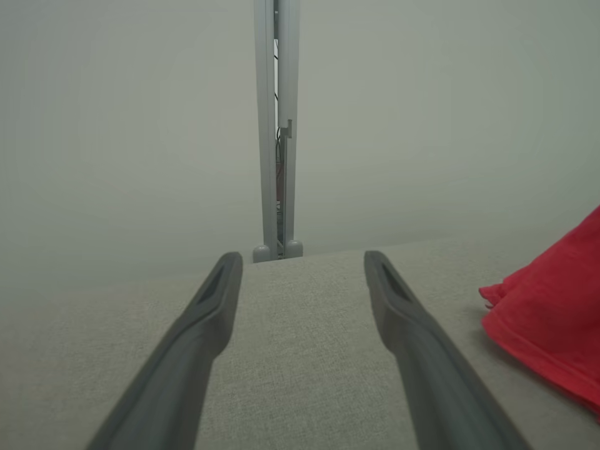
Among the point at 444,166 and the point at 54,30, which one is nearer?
the point at 54,30

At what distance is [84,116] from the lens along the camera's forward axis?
1.674 ft

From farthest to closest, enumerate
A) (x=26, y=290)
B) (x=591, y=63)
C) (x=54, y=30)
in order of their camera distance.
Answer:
1. (x=591, y=63)
2. (x=26, y=290)
3. (x=54, y=30)

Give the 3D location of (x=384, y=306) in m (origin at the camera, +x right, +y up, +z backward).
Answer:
(0.023, -0.022, -0.082)

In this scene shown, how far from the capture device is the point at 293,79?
1.888ft

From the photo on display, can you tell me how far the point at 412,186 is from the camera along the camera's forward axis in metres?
0.729

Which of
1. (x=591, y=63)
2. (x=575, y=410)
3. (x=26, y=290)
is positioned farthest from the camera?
(x=591, y=63)

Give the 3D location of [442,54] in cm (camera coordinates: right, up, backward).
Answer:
(28.3, 34.0, -61.2)

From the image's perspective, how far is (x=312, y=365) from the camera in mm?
238

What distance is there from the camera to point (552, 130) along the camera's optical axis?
741mm

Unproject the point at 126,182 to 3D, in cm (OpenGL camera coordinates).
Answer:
(-31.6, 7.6, -56.8)

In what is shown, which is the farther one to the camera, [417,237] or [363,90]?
[417,237]

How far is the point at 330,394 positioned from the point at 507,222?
33.56 inches

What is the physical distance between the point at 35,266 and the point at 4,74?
1.120 ft

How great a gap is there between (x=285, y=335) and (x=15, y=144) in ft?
1.824

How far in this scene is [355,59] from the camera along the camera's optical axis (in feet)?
1.915

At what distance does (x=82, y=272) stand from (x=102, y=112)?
1.051ft

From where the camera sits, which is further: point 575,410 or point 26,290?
point 26,290

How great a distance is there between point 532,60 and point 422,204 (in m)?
0.385

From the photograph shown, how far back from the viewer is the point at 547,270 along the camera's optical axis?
0.703 feet

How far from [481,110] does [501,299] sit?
584mm

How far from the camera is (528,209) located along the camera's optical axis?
84.0 cm

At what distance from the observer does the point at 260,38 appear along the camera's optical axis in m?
0.529
